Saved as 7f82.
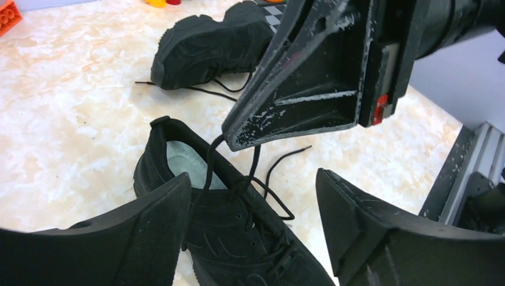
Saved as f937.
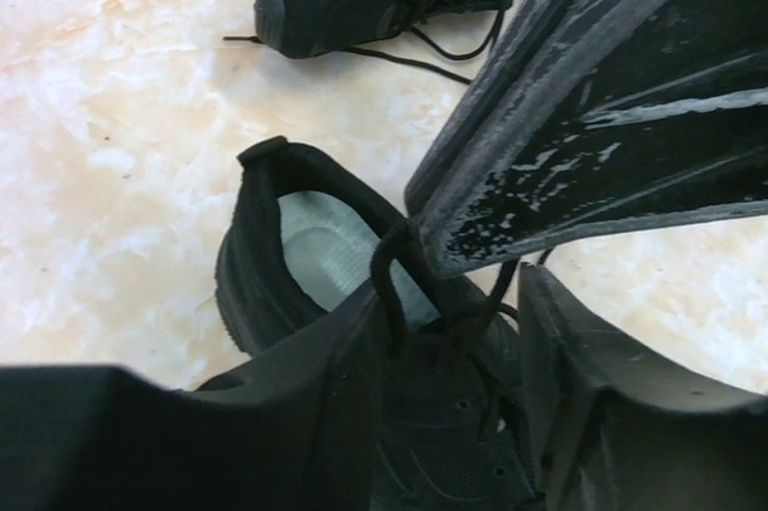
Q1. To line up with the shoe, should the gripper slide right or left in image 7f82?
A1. left

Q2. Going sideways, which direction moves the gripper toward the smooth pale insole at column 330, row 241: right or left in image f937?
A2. left

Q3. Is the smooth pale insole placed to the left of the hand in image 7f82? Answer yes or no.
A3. yes

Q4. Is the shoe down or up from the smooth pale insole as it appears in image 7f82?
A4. up

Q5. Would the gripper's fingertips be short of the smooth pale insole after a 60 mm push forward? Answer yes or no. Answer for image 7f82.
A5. yes

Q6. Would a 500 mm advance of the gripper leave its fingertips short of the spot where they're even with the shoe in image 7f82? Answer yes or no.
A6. no

